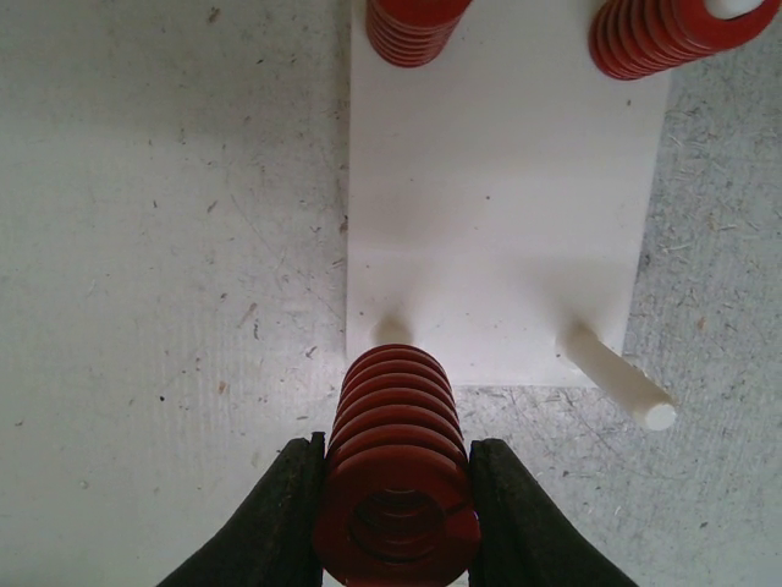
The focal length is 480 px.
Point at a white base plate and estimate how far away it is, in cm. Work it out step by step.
Position in the image: (504, 159)
Endpoints: (350, 189), (648, 194)
Size in the image = sqrt((648 - 350)^2 + (194 - 189)^2) = 298 px
Actual size: about 12.0 cm
Distance = focal length * actual size / size in the image = 480 * 12.0 / 298 = 19.3 cm
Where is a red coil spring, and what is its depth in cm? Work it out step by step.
Position in the image: (397, 520)
Endpoints: (326, 465), (467, 465)
Size in the image = 467 - 326 = 141 px
Actual size: about 2.5 cm
Distance = focal length * actual size / size in the image = 480 * 2.5 / 141 = 8.5 cm
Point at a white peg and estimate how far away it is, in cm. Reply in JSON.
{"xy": [639, 396], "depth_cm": 15.1}
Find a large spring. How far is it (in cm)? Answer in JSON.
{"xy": [408, 31], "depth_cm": 13.0}
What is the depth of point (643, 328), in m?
0.219
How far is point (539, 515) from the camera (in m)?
0.064
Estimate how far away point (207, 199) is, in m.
0.192
